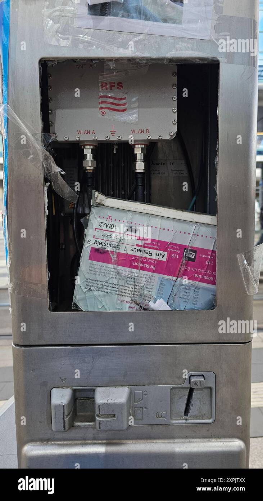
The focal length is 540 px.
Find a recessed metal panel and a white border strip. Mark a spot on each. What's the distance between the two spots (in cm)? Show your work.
Recessed metal panel: pixel (112, 101), depth: about 86.6 cm
White border strip: pixel (153, 210), depth: about 88.3 cm
Gap across the image: about 18.4 cm
Depth gap = 88.3 - 86.6 = 1.7 cm
Straight-line distance = sqrt(gap across the image^2 + depth gap^2) = sqrt(18.4^2 + 1.7^2) = 18.5 cm
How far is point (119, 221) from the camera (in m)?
0.88
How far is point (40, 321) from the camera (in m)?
0.85
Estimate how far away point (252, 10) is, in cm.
81.2
